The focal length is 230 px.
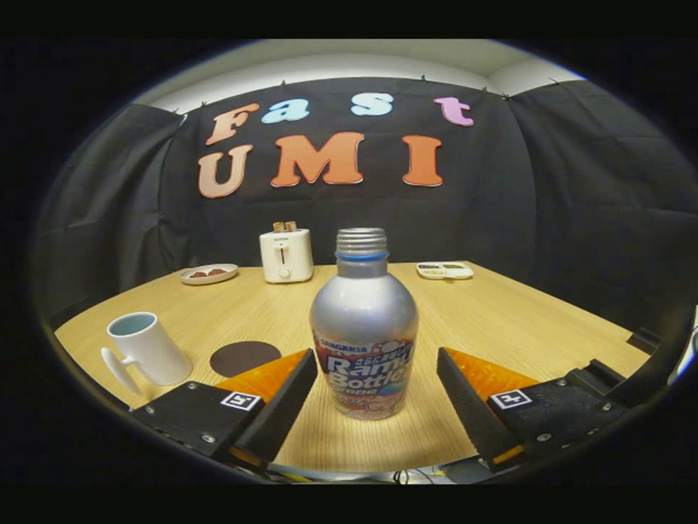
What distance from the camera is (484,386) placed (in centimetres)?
8.1

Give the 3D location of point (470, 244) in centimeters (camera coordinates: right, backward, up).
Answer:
(48.6, -84.9, 8.5)

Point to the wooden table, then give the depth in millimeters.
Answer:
(517, 320), 326 millimeters

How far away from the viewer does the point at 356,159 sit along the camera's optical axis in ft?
2.753

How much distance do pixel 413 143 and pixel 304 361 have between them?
955 millimetres

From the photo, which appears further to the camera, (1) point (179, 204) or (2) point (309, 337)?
(1) point (179, 204)

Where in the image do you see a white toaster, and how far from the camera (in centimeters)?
[286,255], 68.7 centimeters

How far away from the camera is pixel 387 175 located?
2.759 ft

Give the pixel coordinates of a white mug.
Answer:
(145, 349)

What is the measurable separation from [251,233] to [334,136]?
0.579 m

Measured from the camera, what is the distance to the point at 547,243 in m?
0.716

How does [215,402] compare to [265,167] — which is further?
[265,167]

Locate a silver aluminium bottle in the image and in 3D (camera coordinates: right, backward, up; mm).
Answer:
[364,327], at (8, -123, -41)

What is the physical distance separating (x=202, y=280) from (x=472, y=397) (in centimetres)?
80.0

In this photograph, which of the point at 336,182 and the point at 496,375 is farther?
the point at 336,182

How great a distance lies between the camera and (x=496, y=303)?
0.418 meters

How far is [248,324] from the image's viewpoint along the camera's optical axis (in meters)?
0.395

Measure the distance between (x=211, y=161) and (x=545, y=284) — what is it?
1.662m

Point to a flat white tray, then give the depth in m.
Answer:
(444, 271), 0.669 m

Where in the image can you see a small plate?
(209,274)

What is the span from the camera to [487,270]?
0.717 meters

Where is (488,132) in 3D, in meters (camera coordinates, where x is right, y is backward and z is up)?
(0.608, -0.748, 0.683)

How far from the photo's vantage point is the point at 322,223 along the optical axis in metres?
0.900
